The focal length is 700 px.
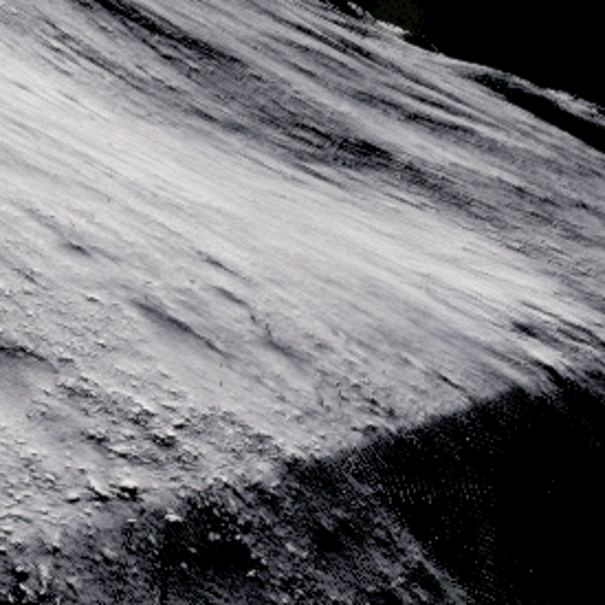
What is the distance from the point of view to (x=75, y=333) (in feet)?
22.2

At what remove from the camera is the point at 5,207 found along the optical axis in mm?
8227

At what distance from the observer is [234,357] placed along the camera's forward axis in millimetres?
8398

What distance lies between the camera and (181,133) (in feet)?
92.6

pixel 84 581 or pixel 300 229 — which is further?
pixel 300 229

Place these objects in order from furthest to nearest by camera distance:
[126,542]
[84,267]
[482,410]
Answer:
[482,410] > [84,267] > [126,542]

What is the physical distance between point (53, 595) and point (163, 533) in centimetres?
97

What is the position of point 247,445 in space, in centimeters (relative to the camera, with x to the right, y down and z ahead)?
(-43, 120, 684)

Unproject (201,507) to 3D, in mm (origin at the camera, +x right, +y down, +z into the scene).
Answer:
(-676, 1412, 5755)

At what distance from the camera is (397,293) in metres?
17.3

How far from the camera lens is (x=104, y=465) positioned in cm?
541

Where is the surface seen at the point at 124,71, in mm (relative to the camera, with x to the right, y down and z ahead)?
(-8351, -10978, 33580)

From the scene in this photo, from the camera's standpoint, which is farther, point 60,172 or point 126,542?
point 60,172

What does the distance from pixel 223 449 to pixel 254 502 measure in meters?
0.52

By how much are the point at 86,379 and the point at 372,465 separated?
353 centimetres

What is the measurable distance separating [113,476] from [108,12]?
42657 mm

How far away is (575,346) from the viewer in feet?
78.1

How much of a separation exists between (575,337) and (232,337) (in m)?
19.7

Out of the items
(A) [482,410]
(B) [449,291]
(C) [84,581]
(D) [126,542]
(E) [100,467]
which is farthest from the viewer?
(B) [449,291]

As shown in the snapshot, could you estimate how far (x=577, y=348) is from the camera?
77.6 ft

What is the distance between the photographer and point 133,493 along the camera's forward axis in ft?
17.5

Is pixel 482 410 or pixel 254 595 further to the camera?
pixel 482 410

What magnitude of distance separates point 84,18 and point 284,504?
37.6 m
